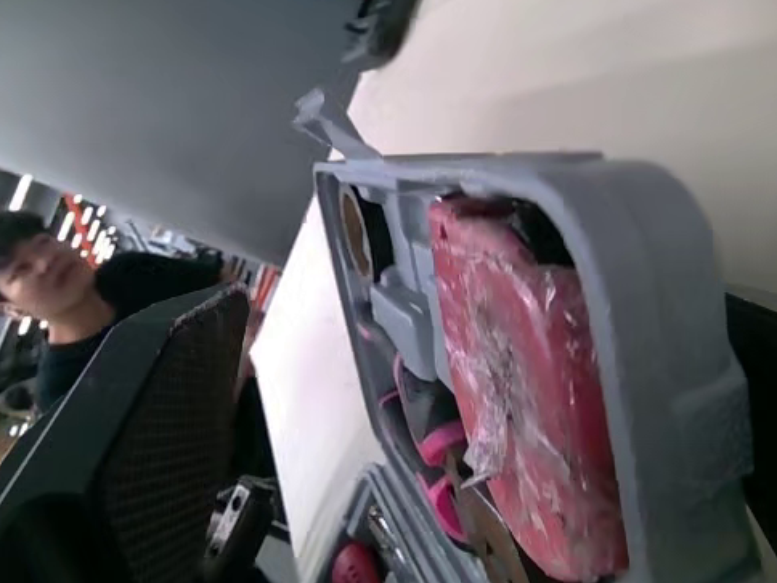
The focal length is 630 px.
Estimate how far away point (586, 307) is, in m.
0.07
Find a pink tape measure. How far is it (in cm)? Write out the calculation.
Location: (530, 362)
Opposite edges: (493, 202), (561, 580)
Apparent span = √((561 - 493)² + (580 - 202)²) = 384 px
True span ≈ 4.8 cm
Depth = focal length · true span / apparent span = 630 · 4.8 / 384 = 7.9 cm
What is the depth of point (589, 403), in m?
0.07
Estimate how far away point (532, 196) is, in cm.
6.9
